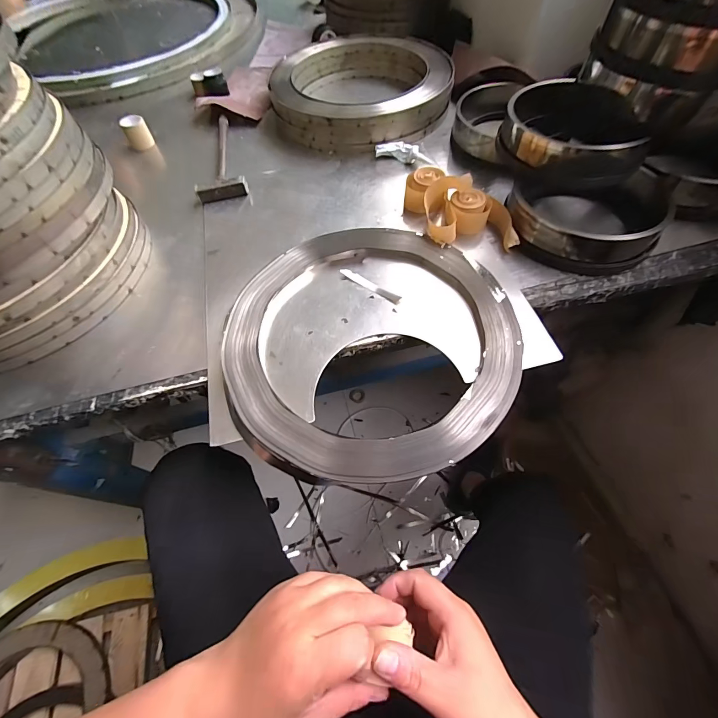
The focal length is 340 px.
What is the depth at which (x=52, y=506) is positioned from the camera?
3.510 feet

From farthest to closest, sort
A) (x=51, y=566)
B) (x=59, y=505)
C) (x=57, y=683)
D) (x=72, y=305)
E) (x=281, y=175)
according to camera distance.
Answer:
(x=59, y=505) → (x=51, y=566) → (x=57, y=683) → (x=281, y=175) → (x=72, y=305)

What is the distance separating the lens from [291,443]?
0.318 metres

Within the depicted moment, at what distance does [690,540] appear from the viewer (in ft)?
2.491

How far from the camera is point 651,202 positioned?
420 millimetres

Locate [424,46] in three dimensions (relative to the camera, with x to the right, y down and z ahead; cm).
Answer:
(12.0, -57.6, 63.4)

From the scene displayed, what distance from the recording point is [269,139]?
0.621m

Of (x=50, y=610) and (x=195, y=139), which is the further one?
(x=50, y=610)

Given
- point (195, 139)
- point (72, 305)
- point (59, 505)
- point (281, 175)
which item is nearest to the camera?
point (72, 305)

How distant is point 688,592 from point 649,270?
0.820 metres

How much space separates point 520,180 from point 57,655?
4.242ft

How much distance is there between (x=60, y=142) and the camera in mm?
342

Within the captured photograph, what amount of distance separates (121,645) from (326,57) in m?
1.326

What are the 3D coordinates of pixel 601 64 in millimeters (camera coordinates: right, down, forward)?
(288, -350, 408)

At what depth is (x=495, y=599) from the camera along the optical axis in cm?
44.7

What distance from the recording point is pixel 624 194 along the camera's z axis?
452 mm

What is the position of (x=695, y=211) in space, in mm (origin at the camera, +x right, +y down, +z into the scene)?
(432, -190, 442)

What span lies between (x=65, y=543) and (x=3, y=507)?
203 mm

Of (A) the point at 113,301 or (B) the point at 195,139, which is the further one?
(B) the point at 195,139

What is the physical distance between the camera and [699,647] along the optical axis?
756 mm

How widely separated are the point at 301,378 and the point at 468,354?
179 mm

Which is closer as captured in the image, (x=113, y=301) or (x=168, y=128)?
(x=113, y=301)

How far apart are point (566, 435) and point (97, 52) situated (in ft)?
5.325
